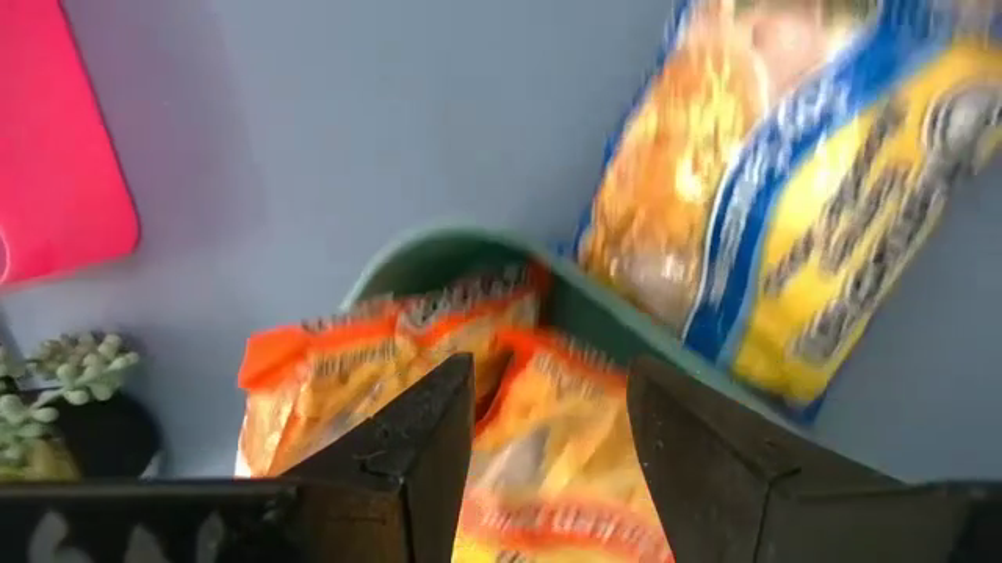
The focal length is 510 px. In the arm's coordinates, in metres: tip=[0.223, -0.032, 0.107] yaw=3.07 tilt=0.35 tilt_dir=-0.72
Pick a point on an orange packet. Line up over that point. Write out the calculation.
Orange packet: at (454, 318)
Going straight down, the gripper lands at: (601, 296)
Gap right in the image ≈ -0.040 m
Gap up in the image ≈ 0.001 m
Image right, in the arm's axes = (cos(yaw), sin(yaw)) = (cos(3.07), sin(3.07)) = (-0.997, 0.072)
Image up, in the arm's axes = (-sin(yaw), cos(yaw)) = (-0.072, -0.997)
Move = gap right · image right + gap up · image up = -0.040 · (-0.997, 0.072) + 0.001 · (-0.072, -0.997) = (0.040, -0.004) m
Target = tip + move = (0.223, -0.032) + (0.040, -0.004) = (0.263, -0.036) m
Distance to move = √(0.040² + (-0.004)²) = 0.040 m
Already lined up (within 0.02 m)? 0.040 ≥ 0.02, so no
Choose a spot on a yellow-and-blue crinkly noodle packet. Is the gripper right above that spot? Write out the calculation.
Yellow-and-blue crinkly noodle packet: at (808, 132)
Going straight down, the gripper lands at: (601, 296)
Gap right in the image ≈ 0.065 m
Gap up in the image ≈ 0.059 m
Image right, in the arm's axes = (cos(yaw), sin(yaw)) = (cos(3.07), sin(3.07)) = (-0.997, 0.072)
Image up, in the arm's axes = (-sin(yaw), cos(yaw)) = (-0.072, -0.997)
Move = gap right · image right + gap up · image up = 0.065 · (-0.997, 0.072) + 0.059 · (-0.072, -0.997) = (-0.069, -0.054) m
Target = tip + move = (0.223, -0.032) + (-0.069, -0.054) = (0.154, -0.086) m
Distance to move = √((-0.069)² + (-0.054)²) = 0.088 m
Lined up (within 0.02 m)? 0.088 ≥ 0.02, so no
